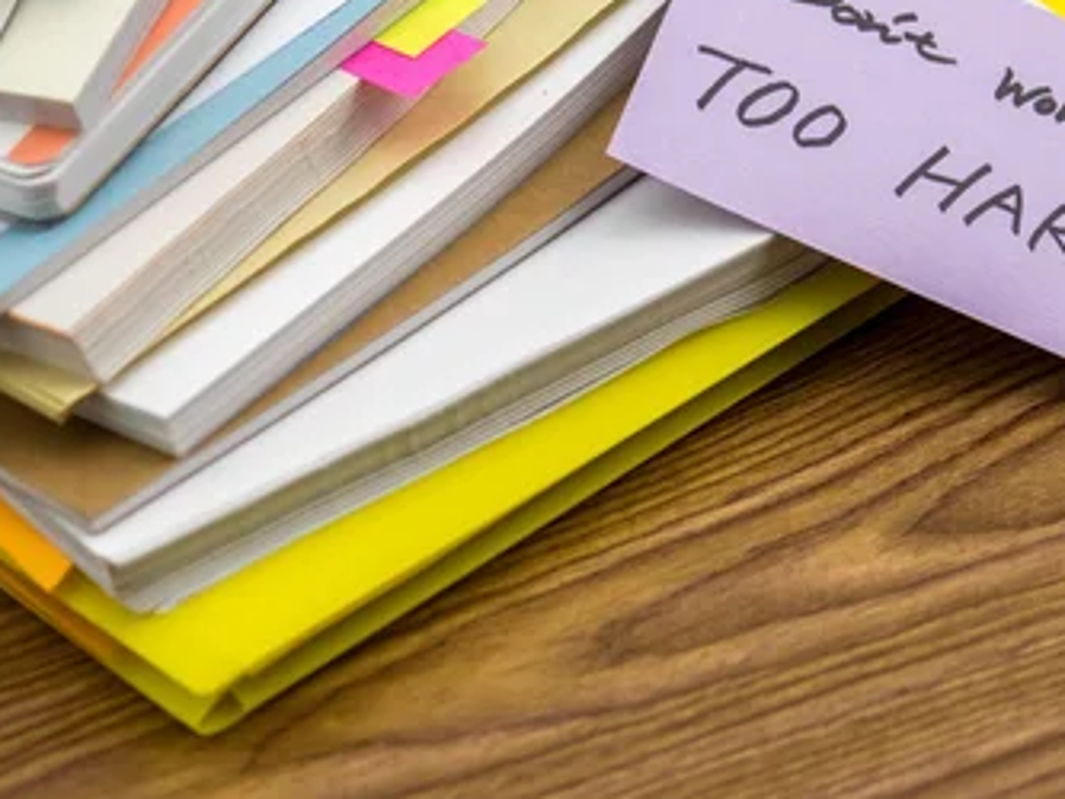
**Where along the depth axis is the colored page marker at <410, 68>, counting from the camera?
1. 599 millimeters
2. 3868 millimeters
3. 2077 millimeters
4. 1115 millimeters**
1. 599 millimeters

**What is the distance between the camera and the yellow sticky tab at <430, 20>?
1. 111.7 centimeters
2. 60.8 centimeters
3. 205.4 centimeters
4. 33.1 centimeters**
2. 60.8 centimeters

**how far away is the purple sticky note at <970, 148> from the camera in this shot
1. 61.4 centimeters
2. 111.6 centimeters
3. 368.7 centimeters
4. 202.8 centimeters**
1. 61.4 centimeters

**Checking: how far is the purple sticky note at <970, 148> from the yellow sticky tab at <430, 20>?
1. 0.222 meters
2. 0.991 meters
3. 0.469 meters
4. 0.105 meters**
4. 0.105 meters

